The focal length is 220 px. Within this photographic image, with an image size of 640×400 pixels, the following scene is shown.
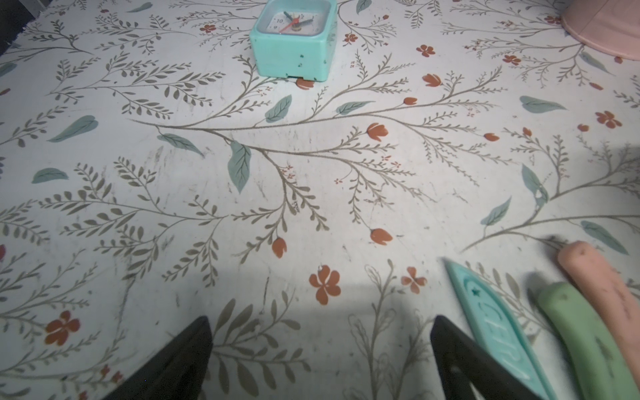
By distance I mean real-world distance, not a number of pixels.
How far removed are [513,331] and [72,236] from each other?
23.2cm

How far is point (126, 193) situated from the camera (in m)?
0.14

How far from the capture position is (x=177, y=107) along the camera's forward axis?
17.4 cm

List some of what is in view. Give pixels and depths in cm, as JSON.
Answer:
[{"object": "clock", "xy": [294, 37], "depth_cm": 16.1}, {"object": "teal sheath", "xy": [495, 322], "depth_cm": 10.2}]

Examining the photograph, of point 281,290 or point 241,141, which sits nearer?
point 281,290

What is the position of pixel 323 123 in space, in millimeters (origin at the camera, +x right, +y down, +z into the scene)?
(3, -52, 165)

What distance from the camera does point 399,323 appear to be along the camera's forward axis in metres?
0.11

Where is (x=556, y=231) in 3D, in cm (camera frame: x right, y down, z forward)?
(13.3, 1.7, 12.6)

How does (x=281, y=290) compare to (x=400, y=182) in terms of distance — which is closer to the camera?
(x=281, y=290)

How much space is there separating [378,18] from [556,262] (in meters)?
0.24

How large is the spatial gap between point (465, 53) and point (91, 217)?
30.7 centimetres

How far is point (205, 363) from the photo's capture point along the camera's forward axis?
9.1cm

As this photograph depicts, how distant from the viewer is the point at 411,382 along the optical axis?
0.315 feet

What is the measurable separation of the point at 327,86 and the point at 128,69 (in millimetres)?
176

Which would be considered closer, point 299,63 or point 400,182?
point 400,182

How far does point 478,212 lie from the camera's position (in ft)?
0.43

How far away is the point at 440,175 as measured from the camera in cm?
14.3

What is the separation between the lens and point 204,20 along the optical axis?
23.1 centimetres
